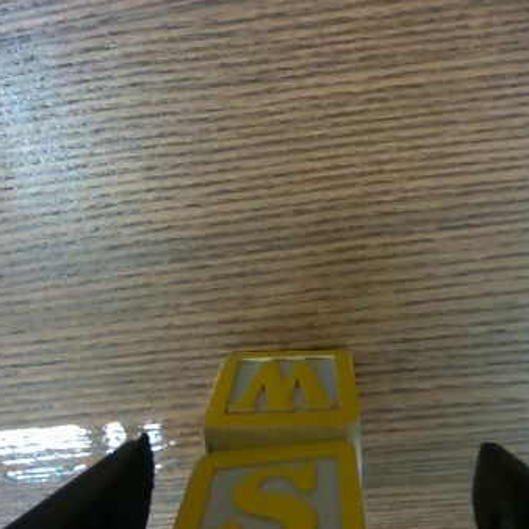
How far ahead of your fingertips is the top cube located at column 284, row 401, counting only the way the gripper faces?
1.2 centimetres
